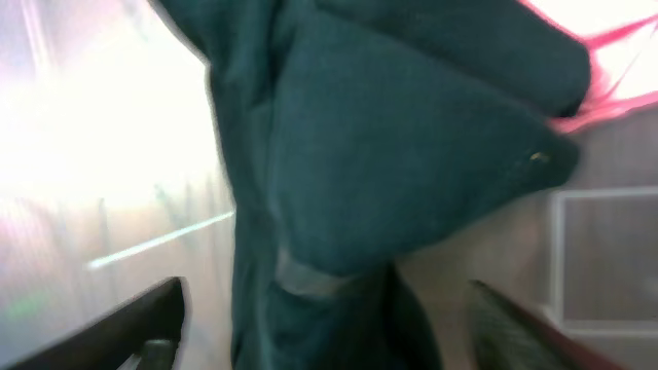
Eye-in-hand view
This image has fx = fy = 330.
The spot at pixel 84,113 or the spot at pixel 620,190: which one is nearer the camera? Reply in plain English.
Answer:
The closer one is the spot at pixel 620,190.
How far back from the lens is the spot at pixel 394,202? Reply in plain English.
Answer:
I'd say 123 millimetres.
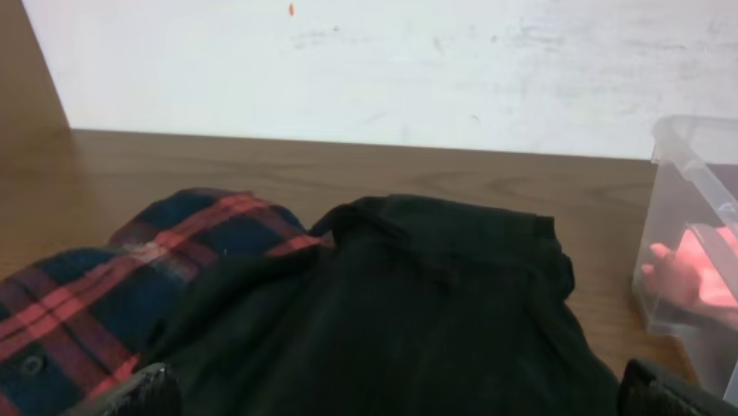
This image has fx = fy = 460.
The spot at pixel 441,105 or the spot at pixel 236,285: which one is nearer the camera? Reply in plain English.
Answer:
The closer one is the spot at pixel 236,285.
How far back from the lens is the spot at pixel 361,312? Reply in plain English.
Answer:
I'd say 283 millimetres.
